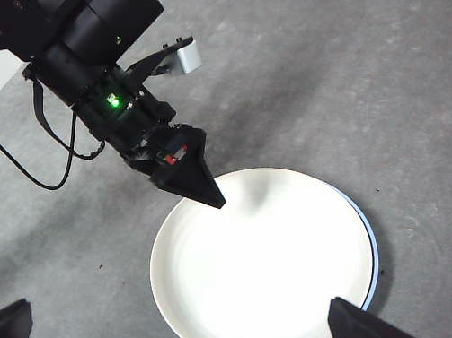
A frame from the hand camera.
Work out how far the gripper fingertips are from the white plate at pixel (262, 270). Answer: 28.5 cm
